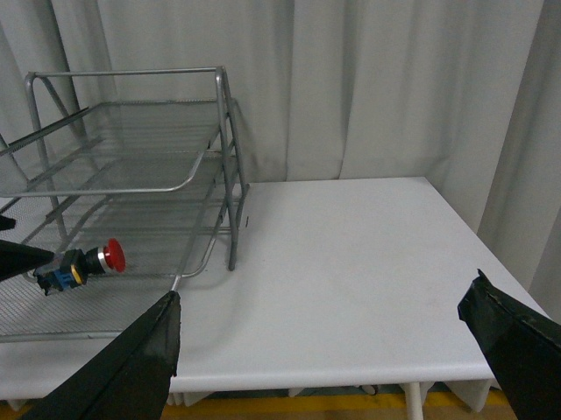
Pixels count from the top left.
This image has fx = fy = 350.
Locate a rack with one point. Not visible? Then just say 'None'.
(223, 165)
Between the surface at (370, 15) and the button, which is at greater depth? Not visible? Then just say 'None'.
surface at (370, 15)
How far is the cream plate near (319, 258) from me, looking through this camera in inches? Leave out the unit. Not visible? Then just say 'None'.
None
